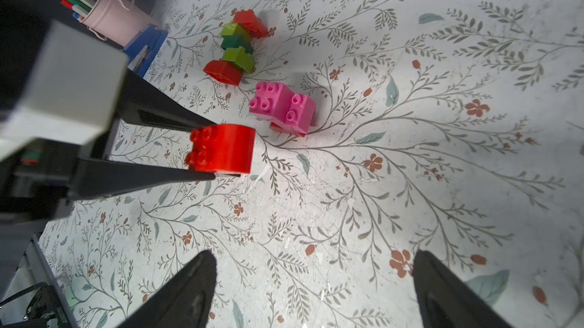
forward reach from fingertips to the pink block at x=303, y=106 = 144mm
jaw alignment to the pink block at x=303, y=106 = 15mm left and 13mm up
